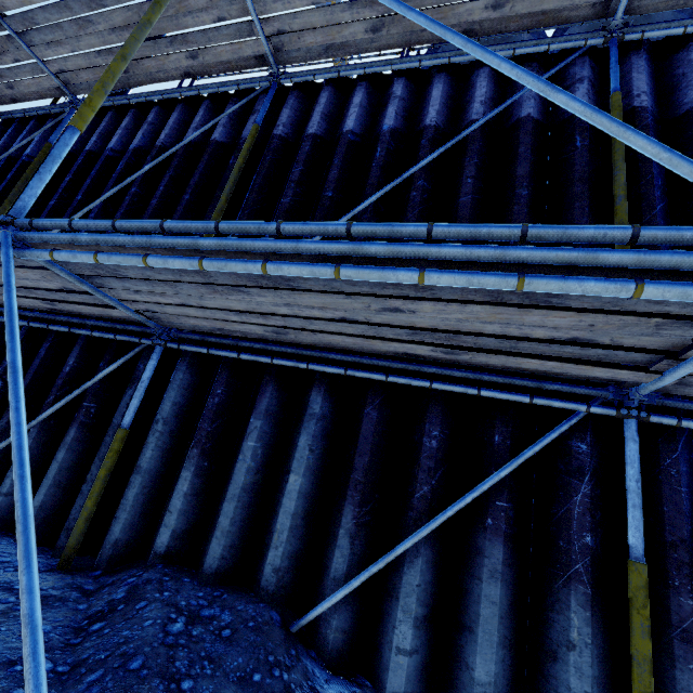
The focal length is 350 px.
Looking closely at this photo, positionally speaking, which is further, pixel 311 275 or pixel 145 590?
pixel 145 590

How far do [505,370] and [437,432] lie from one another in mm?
688

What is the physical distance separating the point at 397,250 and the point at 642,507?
2.39 metres

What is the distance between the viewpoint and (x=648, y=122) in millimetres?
3262

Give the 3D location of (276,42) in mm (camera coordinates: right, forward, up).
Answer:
(-910, 4516, 3958)

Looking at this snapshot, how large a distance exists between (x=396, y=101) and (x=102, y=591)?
222 inches

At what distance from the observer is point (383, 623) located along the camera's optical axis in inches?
92.7

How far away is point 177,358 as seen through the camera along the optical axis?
3730 millimetres

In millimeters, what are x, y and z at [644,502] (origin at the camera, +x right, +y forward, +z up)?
(1937, 2250, -1016)

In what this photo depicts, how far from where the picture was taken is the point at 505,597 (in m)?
2.22

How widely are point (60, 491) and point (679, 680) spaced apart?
15.9ft

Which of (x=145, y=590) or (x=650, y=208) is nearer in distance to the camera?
(x=145, y=590)

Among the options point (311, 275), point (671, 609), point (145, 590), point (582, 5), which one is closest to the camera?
point (311, 275)

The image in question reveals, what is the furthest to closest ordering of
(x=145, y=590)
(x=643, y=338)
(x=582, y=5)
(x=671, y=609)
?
1. (x=582, y=5)
2. (x=145, y=590)
3. (x=671, y=609)
4. (x=643, y=338)

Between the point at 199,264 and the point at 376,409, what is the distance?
5.81ft

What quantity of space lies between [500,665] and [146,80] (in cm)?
808

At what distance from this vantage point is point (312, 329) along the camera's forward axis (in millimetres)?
2625

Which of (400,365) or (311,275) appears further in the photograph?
(400,365)

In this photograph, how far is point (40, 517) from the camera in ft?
10.7

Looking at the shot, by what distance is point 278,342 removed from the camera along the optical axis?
10.9 ft

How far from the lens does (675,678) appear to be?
1887mm

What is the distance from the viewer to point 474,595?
7.41 ft

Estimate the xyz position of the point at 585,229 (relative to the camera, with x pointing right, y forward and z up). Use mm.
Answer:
(860, 1248, 423)
